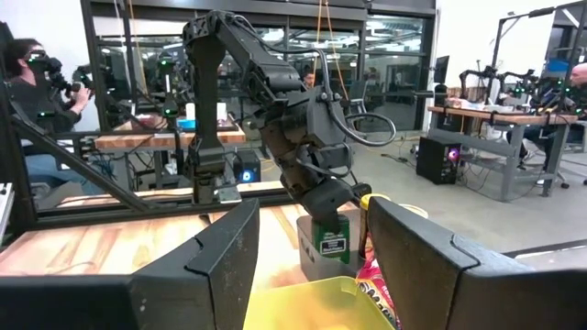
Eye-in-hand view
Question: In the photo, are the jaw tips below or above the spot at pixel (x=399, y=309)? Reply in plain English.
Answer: The jaw tips appear above the spot at pixel (x=399, y=309) in the photo.

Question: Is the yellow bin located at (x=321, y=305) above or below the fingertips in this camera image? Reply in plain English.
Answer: The yellow bin located at (x=321, y=305) appears below the fingertips in the camera image.

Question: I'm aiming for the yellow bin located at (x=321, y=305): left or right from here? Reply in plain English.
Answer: Measured against the claw, the yellow bin located at (x=321, y=305) lies right.

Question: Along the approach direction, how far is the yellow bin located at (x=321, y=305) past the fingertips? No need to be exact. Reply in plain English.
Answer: The approach-axis offset between the TCP and the yellow bin located at (x=321, y=305) is 19 centimetres.

